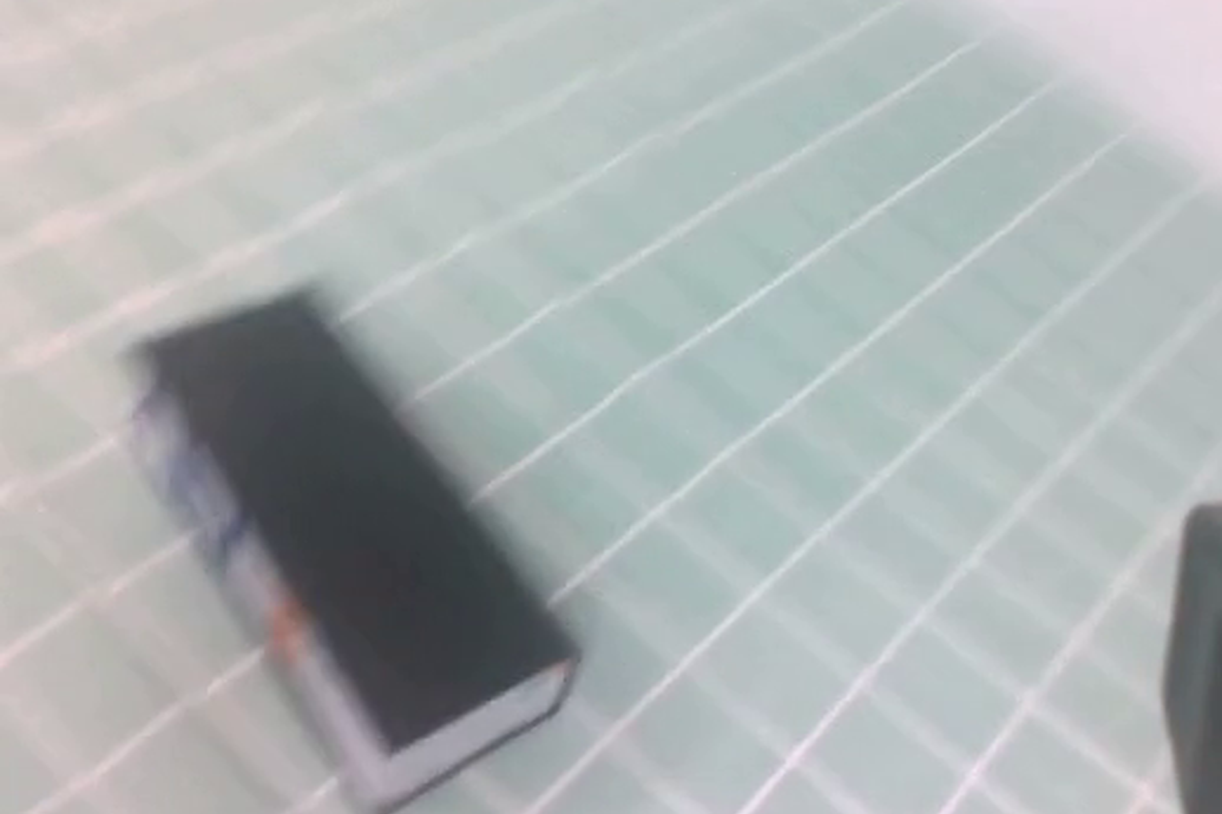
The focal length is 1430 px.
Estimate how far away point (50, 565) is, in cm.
45.3
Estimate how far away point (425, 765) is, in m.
0.411
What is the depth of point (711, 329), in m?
0.600
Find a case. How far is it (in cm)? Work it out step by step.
Position in the image: (357, 522)
Opposite edges: (204, 317), (482, 753)
Apparent size = √((482 − 204)² + (753 − 317)²) = 517 px
True size ≈ 17.0 cm
Depth = focal length × true size ÷ apparent size = 1430 × 17.0 ÷ 517 = 47.0 cm
